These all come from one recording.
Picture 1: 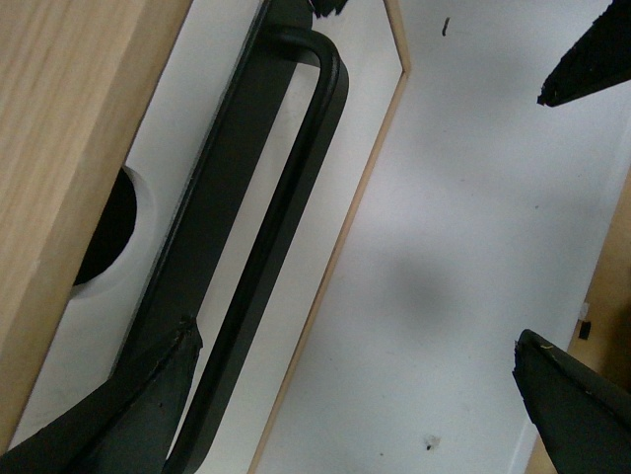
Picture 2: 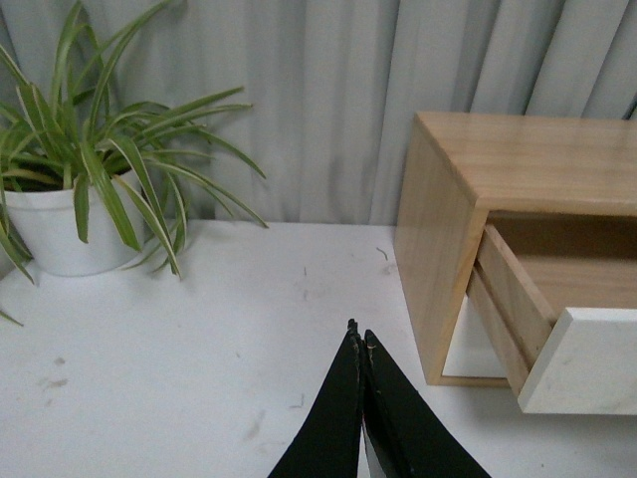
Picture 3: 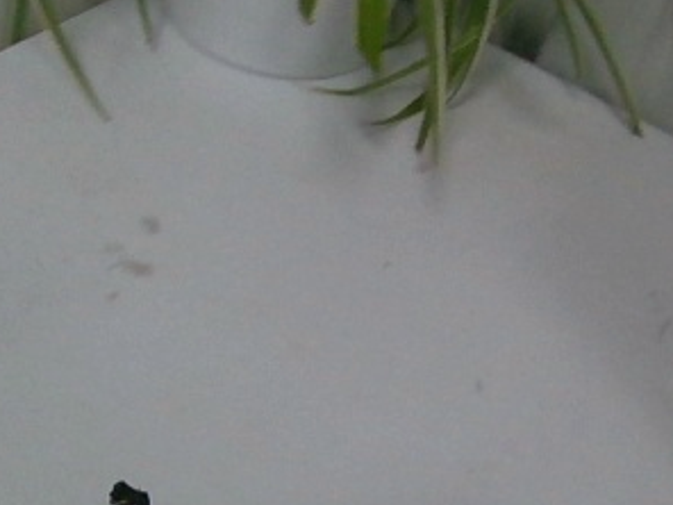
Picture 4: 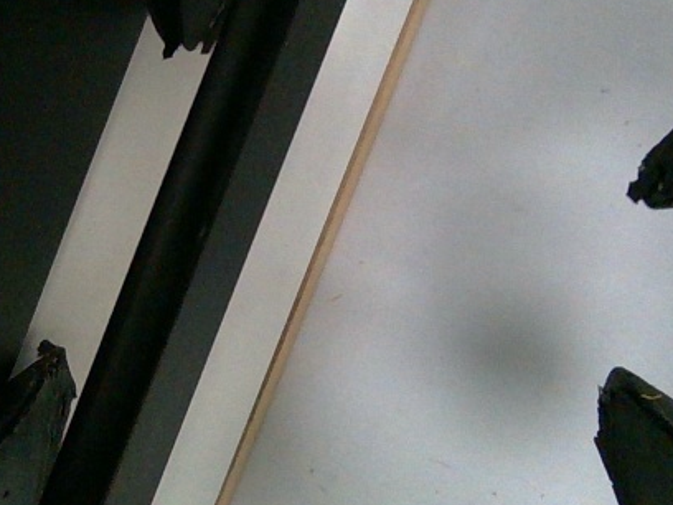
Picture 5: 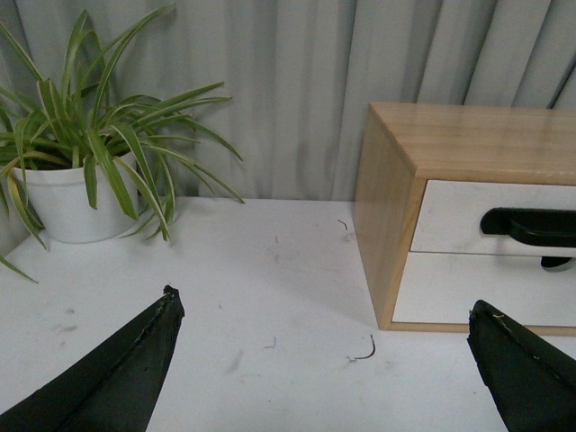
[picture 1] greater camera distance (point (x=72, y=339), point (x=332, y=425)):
Point (x=332, y=425)
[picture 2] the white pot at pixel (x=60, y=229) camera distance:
47.6cm
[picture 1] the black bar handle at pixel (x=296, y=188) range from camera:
12.8cm
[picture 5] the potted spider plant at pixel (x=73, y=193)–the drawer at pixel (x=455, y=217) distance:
49.0cm
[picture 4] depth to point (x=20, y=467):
8.2cm
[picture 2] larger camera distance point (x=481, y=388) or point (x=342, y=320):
Point (x=342, y=320)
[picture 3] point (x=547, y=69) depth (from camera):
66.3cm
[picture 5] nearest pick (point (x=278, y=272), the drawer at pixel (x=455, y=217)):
The drawer at pixel (x=455, y=217)
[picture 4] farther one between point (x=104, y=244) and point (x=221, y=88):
Point (x=104, y=244)
